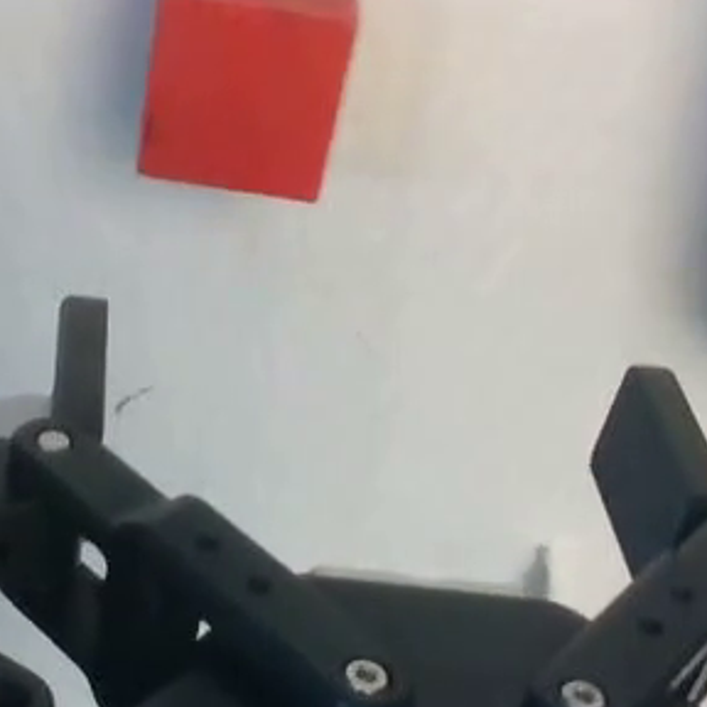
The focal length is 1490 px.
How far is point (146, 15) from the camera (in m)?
0.414
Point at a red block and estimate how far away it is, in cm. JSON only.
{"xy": [246, 79], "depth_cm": 37.5}
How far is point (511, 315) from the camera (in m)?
0.469
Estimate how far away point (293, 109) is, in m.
0.379
